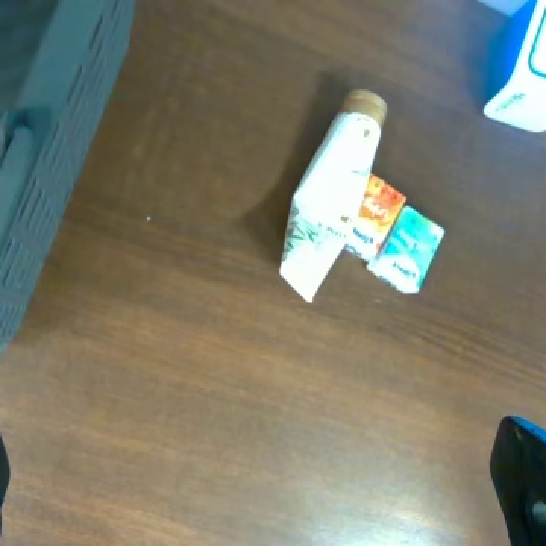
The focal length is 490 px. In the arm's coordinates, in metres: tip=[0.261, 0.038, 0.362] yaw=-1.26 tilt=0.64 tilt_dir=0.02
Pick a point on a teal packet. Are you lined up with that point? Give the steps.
Teal packet: pixel (401, 263)
Going straight down, the gripper lands at: (168, 369)
Gap right in the picture ≈ 0.222 m
Gap up in the picture ≈ 0.104 m
Picture right, in the arm's axes = (cos(yaw), sin(yaw)) = (cos(-1.26), sin(-1.26)) = (0.306, -0.952)
Picture up, in the arm's axes = (-sin(yaw), cos(yaw)) = (0.952, 0.306)
Move = gap right * picture right + gap up * picture up = 0.222 * (0.306, -0.952) + 0.104 * (0.952, 0.306) = (0.167, -0.180) m
Target = tip + move = (0.261, 0.038) + (0.167, -0.180) = (0.428, -0.142) m
Length of the move = sqrt(0.167^2 + (-0.180)^2) = 0.246 m
Lined up (within 0.02 m)? 0.246 >= 0.02, so no
